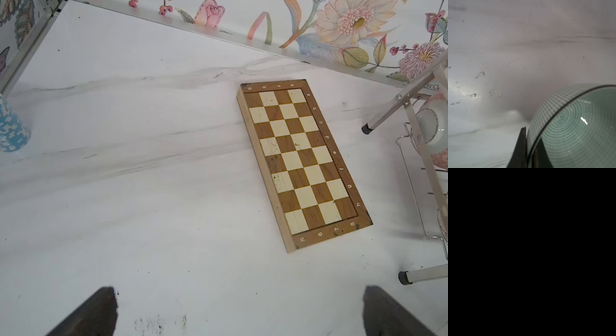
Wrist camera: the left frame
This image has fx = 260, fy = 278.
How should I move, left or right, to get my gripper in line with the brown-and-white chessboard near (303, 161)? Reply in plain English.

From what I can see, right.

Ignoring left-right and up-down, how far ahead of the fingers along the gripper's axis is the brown-and-white chessboard near (303, 161)? Reply in plain English.

Close to 0.259 meters.

